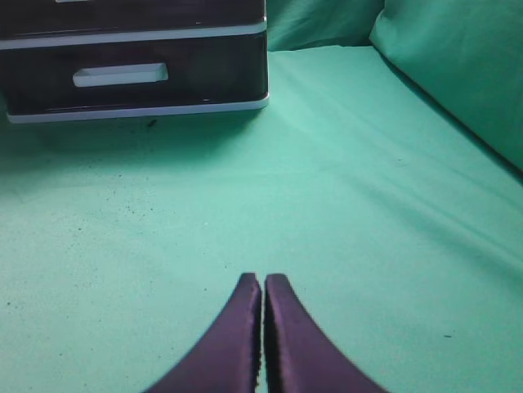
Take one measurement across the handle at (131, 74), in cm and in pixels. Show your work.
Real size ≈ 10.0 cm
Opposite edges: (73, 78), (166, 72)
Size in pixels = sqrt((166 - 73)^2 + (78 - 72)^2) = 93 px
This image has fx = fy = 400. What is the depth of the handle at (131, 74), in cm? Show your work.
Depth = focal length * real size / size in pixels = 400 * 10.0 / 93 = 43.0 cm
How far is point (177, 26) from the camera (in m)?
0.431
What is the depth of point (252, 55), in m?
0.456
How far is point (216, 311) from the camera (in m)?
0.267
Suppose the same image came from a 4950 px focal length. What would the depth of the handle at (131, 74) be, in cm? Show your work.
Depth = focal length * real size / size in pixels = 4950 * 10.0 / 93 = 532.3 cm
